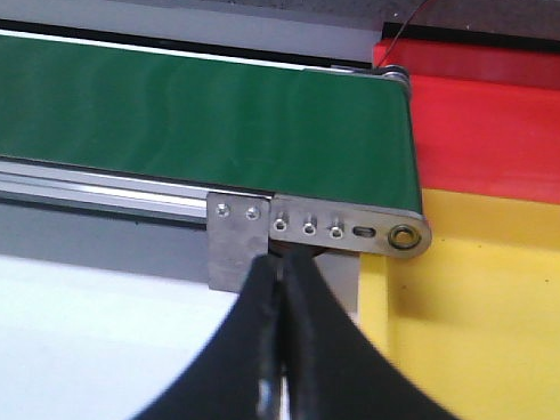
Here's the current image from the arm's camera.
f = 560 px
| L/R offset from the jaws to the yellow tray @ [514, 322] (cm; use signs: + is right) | 12.7 |
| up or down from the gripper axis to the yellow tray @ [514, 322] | down |
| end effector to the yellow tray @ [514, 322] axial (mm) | 160 |
